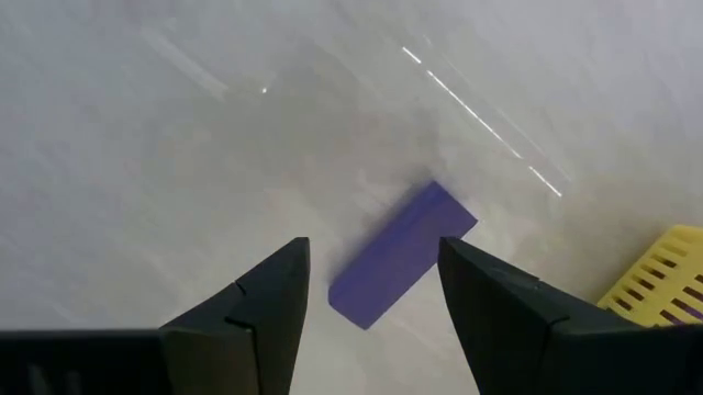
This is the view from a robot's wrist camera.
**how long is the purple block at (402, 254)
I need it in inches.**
2.9in

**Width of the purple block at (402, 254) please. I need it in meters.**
0.030m

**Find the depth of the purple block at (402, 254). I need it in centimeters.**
16.1cm

